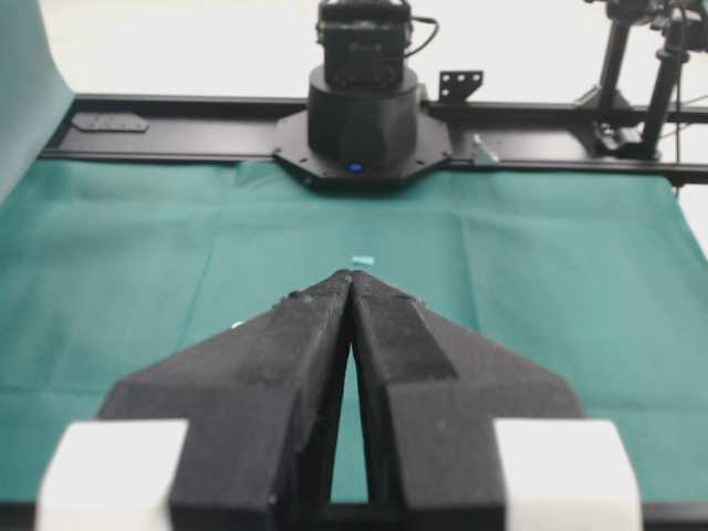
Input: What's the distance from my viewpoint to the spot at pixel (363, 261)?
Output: 634 mm
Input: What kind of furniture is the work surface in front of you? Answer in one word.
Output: Table
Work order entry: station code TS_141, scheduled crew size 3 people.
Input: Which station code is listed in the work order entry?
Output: The station code listed is TS_141.
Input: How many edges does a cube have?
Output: Twelve edges
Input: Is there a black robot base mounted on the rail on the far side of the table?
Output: Yes, a black robot base is mounted on the rail there.
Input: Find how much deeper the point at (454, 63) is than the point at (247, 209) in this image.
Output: 154 mm
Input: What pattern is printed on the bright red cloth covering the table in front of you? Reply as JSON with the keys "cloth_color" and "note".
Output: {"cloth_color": "green", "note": "The cloth is teal green, not red, and it looks plain with no printed pattern."}
